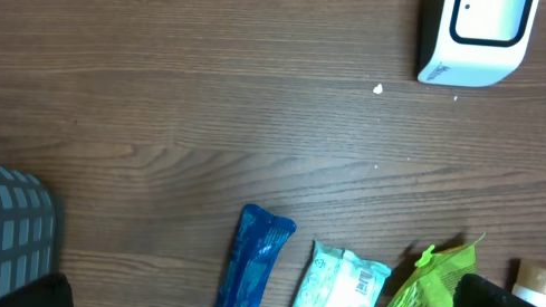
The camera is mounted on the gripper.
For this image, determine the depth of the spot at 516,184. Answer in centimetres.
Answer:
41.8
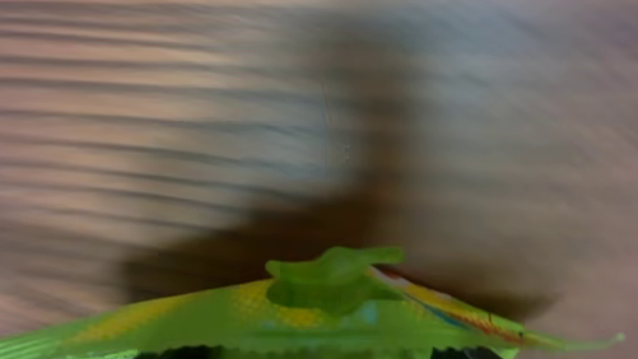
For this image, determine the depth of the spot at 117,238. Answer in centimetres.
Answer:
12.9
